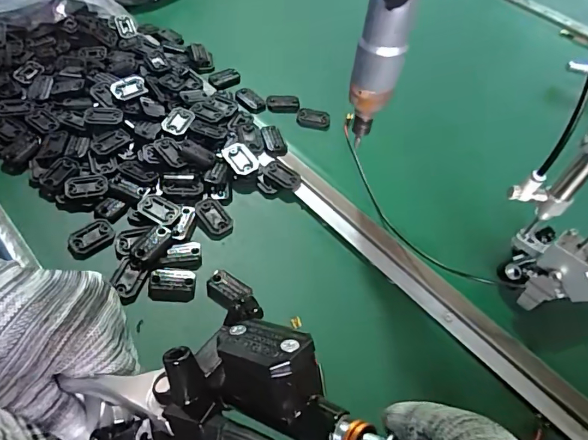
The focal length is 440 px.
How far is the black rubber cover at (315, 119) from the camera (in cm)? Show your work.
Opposite edges: (296, 116), (330, 122)
Actual size ≈ 4.4 cm
Size in the image = √((330 - 296)² + (122 - 116)²) = 35 px
Distance = focal length · actual size / size in the image = 440 · 4.4 / 35 = 55.3 cm
